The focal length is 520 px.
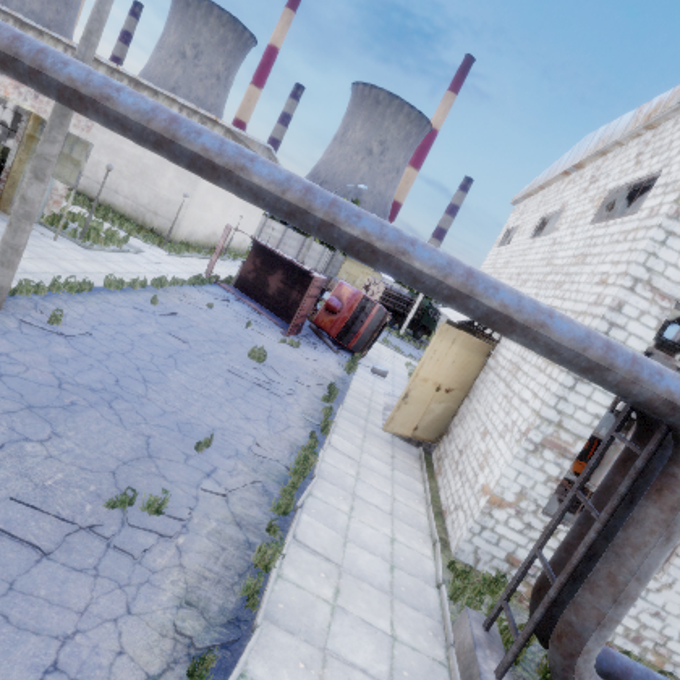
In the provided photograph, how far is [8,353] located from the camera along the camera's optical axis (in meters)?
10.2

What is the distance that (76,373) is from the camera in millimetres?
10860

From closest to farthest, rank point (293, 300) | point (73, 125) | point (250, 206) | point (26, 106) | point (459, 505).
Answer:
point (459, 505) < point (26, 106) < point (73, 125) < point (293, 300) < point (250, 206)

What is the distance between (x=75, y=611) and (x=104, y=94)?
605cm

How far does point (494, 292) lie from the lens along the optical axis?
20.5 feet

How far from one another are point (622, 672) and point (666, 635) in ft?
14.8

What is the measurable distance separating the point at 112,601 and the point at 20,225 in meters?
8.82

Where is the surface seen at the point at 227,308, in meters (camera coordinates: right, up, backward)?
(-5.13, 1.41, -23.65)

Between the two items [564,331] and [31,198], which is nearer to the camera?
[564,331]

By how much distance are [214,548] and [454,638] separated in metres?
4.16

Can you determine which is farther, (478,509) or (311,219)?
(478,509)

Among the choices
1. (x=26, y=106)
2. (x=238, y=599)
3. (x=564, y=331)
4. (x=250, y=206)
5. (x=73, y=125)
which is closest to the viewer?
(x=564, y=331)

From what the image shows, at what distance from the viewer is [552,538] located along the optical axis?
11075mm

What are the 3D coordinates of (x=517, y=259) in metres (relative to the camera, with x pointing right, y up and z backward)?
(7.02, 3.15, -20.62)

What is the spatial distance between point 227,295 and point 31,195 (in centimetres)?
1504

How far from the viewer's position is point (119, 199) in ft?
108

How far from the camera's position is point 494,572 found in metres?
11.3

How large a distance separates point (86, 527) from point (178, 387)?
19.7ft

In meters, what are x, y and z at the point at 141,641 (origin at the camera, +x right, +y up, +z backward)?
(-2.22, -3.38, -5.71)

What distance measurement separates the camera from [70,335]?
1227 cm

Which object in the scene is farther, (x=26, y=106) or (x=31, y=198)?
(x=26, y=106)

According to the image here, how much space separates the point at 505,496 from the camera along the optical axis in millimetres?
11061

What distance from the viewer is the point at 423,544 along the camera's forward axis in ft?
36.8
